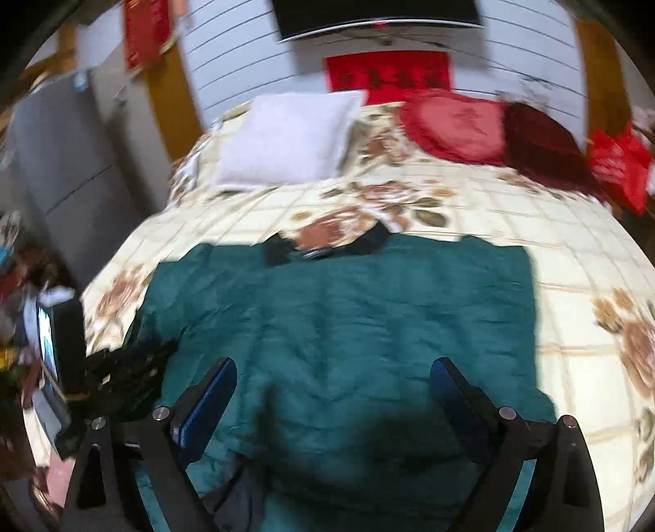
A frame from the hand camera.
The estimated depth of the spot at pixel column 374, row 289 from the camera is 18 centimetres.
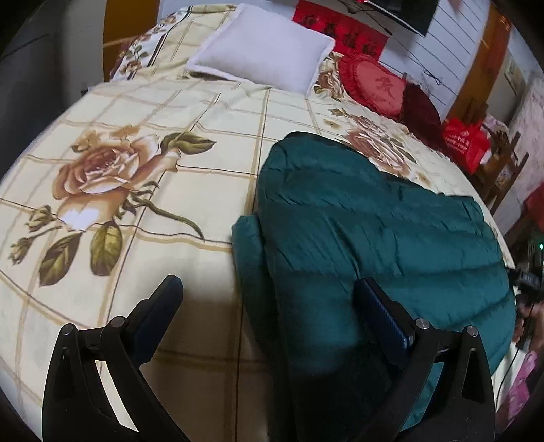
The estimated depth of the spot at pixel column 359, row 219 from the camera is 14 centimetres.
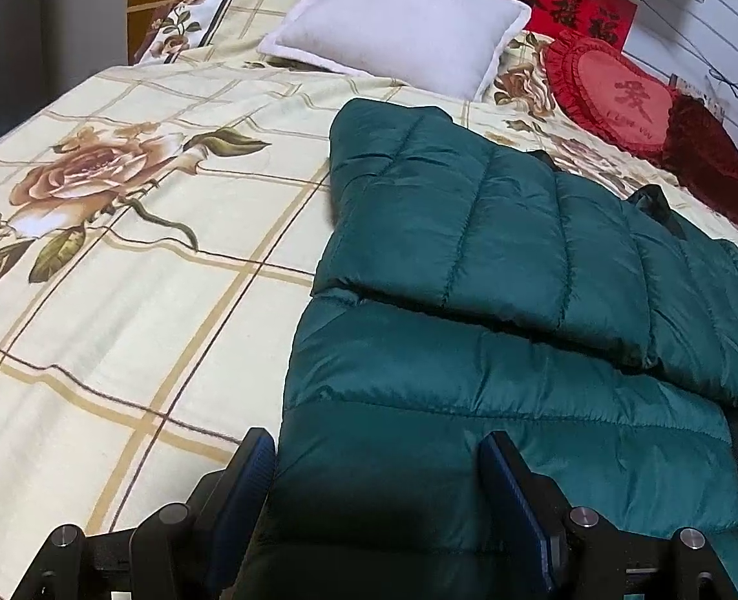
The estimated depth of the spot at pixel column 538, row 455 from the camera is 11 centimetres.
